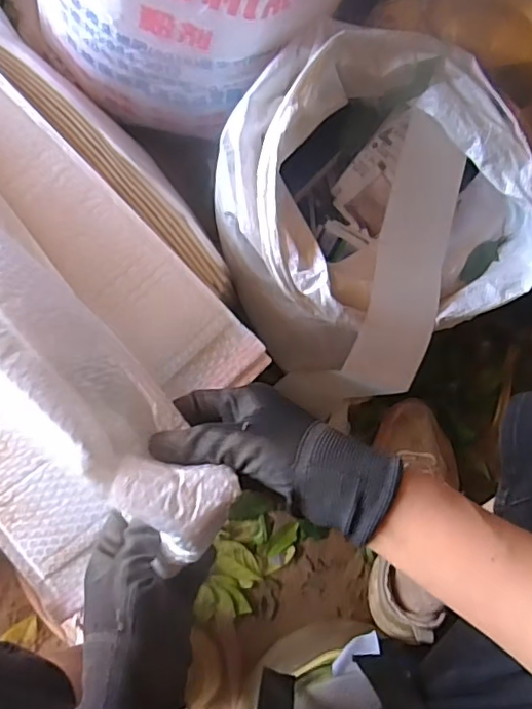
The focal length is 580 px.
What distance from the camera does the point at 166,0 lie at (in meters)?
0.48

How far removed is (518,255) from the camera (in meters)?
0.60

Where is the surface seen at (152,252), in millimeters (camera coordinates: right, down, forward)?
(-103, -93, 543)

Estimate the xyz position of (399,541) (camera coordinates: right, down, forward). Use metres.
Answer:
(0.078, 0.109, 0.336)

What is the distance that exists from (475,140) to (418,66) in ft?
0.28

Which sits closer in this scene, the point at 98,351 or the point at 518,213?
the point at 98,351

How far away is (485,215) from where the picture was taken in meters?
0.61

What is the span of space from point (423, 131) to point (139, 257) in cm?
28.8

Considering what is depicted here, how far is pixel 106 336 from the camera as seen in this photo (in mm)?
411

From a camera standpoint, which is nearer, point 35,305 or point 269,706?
point 35,305

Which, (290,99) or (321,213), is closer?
(290,99)

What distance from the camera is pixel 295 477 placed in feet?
1.11

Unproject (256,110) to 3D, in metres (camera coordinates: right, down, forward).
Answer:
(-0.008, -0.215, 0.522)

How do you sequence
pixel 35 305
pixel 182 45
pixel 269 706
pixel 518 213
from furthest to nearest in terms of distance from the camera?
pixel 518 213 > pixel 182 45 > pixel 269 706 > pixel 35 305

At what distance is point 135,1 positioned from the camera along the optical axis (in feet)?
1.61

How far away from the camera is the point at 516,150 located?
547 mm

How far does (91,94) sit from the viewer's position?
685 millimetres

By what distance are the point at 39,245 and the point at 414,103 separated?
37.1 cm

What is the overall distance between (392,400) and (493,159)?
0.31 metres

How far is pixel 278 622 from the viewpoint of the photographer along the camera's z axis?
2.270ft

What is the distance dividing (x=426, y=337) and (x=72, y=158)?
37.0 centimetres

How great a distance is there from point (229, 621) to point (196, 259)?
1.386ft

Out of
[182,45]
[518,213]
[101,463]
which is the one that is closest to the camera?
[101,463]
